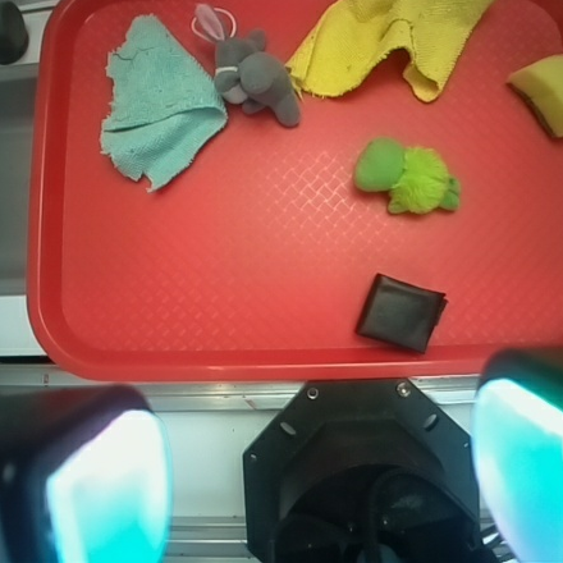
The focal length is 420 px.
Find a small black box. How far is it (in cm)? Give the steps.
Position in the image: (401, 314)
Edges: (365, 302), (435, 325)
Size in pixels = sqrt((435 - 365)^2 + (325 - 302)^2) = 74 px
Physical size ≈ 4.8 cm
Depth = focal length * physical size / size in pixels = 420 * 4.8 / 74 = 27.2 cm
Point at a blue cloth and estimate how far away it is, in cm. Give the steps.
Position in the image: (158, 103)
Edges: (101, 148), (196, 60)
Size in pixels = sqrt((196 - 101)^2 + (148 - 60)^2) = 129 px
Physical size ≈ 9.4 cm
Depth = focal length * physical size / size in pixels = 420 * 9.4 / 129 = 30.6 cm
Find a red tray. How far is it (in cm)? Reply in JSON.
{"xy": [323, 334], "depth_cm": 28.8}
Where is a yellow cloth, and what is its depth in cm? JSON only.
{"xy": [398, 26], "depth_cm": 27.1}
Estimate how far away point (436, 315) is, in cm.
27.2
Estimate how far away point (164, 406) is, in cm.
29.5
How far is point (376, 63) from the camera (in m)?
0.28
